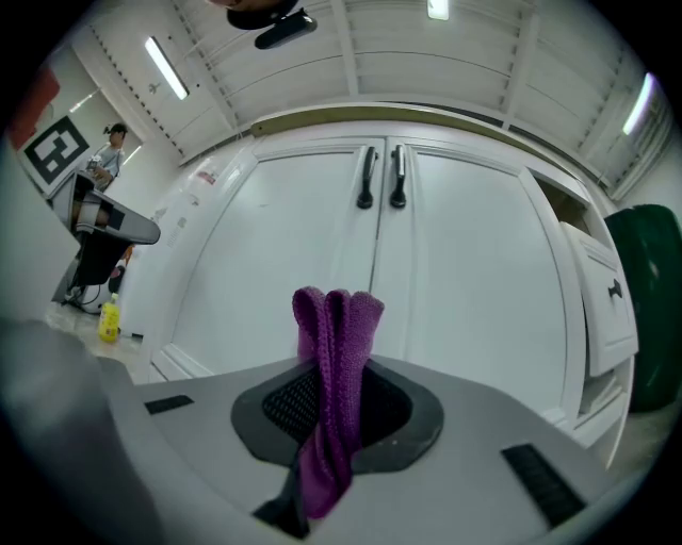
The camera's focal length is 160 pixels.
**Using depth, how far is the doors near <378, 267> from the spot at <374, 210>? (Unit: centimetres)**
I'd say 7 centimetres.

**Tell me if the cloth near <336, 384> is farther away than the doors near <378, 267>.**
No

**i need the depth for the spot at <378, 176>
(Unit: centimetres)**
18 centimetres, roughly.

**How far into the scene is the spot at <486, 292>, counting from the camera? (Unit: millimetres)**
Maybe 118 millimetres.

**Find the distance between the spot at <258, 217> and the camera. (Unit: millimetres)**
Estimated at 196 millimetres.

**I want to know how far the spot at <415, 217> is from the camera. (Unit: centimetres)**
Somewhere near 15 centimetres.

